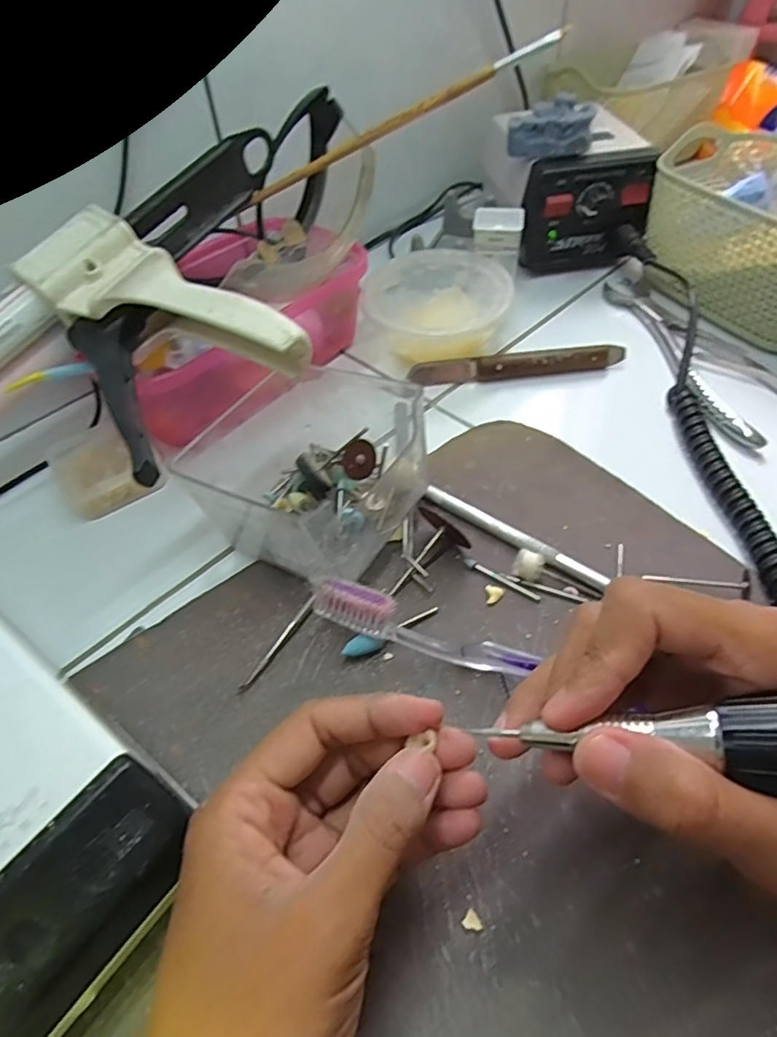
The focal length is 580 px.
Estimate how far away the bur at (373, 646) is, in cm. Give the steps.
Edge pixels: (342, 648), (437, 613)
True size ~ 4.7 cm
Size in the image = sqrt((437 - 342)**2 + (648 - 613)**2) = 101 px
Distance = focal length * true size / size in the image = 580 * 4.7 / 101 = 27.0 cm
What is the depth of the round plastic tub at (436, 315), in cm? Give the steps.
Edge pixels: (359, 303), (512, 303)
True size ~ 10.9 cm
Size in the image = 512 - 359 = 153 px
Distance = focal length * true size / size in the image = 580 * 10.9 / 153 = 41.3 cm
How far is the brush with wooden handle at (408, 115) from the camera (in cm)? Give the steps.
Edge pixels: (250, 200), (566, 32)
True size ~ 21.4 cm
Size in the image = sqrt((566 - 250)**2 + (200 - 32)**2) = 358 px
Distance = focal length * true size / size in the image = 580 * 21.4 / 358 = 34.7 cm
